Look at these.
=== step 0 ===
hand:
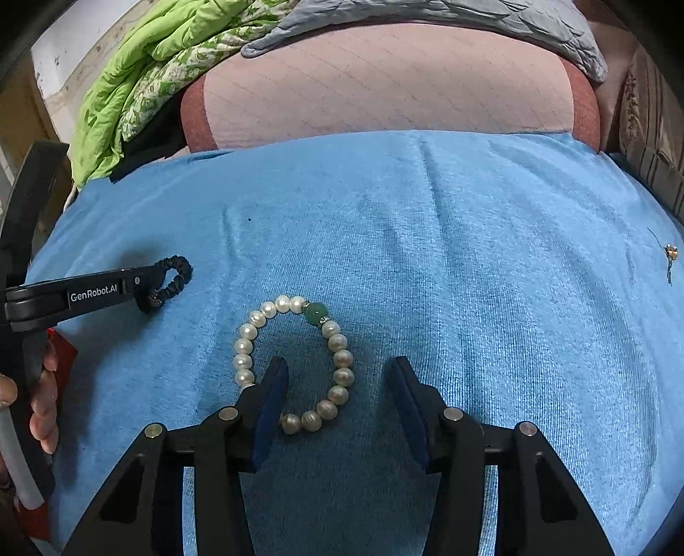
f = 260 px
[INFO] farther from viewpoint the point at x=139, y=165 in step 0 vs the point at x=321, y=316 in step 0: the point at x=139, y=165 in step 0
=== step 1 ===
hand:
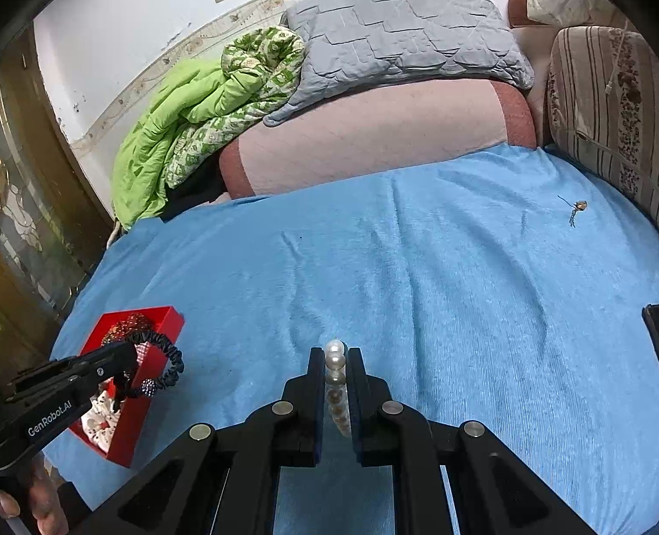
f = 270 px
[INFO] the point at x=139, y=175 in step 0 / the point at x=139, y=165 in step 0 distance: 2.7 inches
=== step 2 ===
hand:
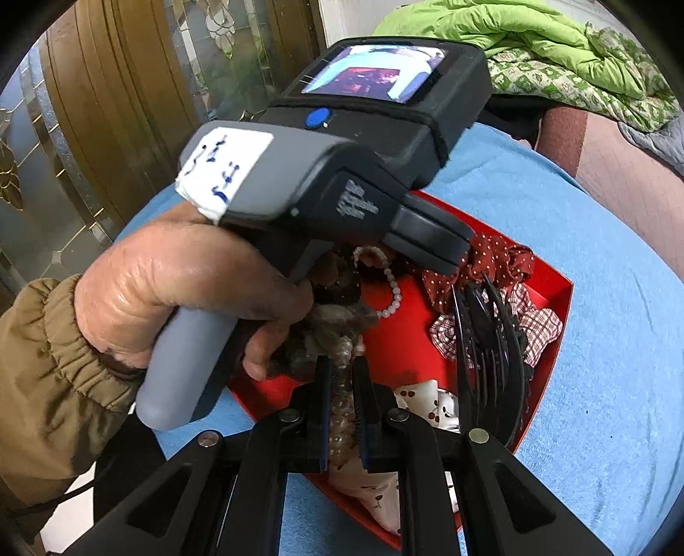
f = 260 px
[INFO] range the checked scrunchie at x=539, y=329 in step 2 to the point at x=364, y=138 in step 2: 6.3 inches
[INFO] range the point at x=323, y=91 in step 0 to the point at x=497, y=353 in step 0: 15.1 inches
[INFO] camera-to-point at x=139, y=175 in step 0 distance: 14.8 inches
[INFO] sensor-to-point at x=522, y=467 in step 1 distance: 1.6 inches
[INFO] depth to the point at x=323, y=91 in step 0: 11.6 inches
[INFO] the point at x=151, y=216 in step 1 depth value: 26.8 inches
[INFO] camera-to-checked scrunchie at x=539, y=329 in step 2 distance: 5.3 inches
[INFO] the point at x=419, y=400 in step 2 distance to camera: 4.7 inches
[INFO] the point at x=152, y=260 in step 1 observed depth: 21.1 inches
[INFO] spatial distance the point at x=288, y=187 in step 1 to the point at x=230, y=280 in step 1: 12.2 inches
